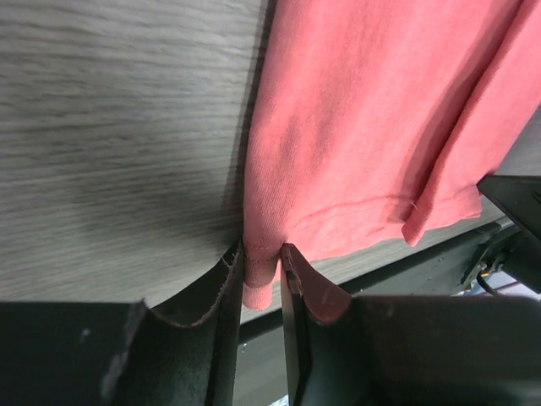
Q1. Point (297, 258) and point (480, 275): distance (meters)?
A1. 0.432

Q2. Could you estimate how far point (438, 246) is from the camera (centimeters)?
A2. 32.0

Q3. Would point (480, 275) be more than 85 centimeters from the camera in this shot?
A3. No

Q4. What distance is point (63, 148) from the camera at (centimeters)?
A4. 8.9

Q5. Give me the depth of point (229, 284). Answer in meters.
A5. 0.093

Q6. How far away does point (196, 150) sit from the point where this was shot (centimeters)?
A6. 11.3

